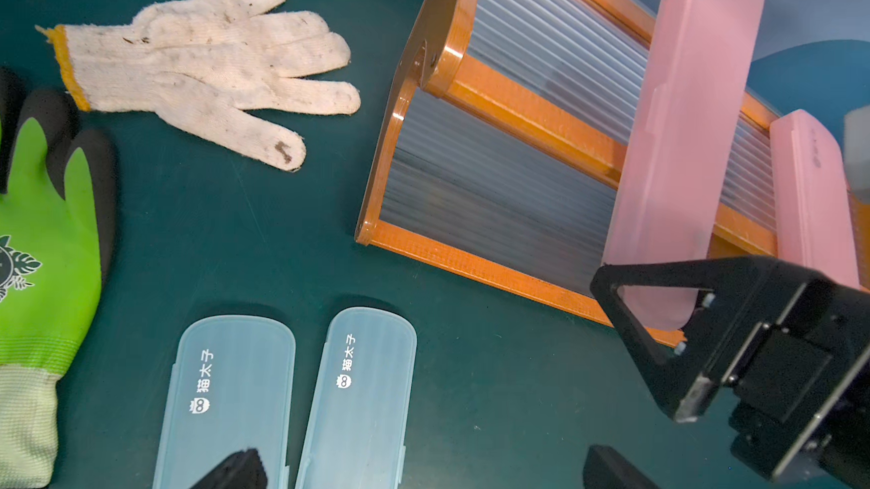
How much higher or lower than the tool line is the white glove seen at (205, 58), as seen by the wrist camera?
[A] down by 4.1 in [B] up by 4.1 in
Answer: [B]
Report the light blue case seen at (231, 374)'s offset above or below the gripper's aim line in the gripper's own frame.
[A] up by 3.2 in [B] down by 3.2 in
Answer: [B]
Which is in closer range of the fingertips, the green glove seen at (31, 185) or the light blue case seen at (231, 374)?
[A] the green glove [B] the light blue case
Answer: [B]
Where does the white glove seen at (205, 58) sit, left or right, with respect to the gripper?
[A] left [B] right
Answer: [A]
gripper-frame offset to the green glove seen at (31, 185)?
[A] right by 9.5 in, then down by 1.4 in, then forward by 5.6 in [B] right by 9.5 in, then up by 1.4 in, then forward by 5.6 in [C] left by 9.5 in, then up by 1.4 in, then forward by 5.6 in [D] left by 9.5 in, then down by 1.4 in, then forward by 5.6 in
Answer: [C]
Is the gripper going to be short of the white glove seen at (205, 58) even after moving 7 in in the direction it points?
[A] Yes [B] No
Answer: [A]
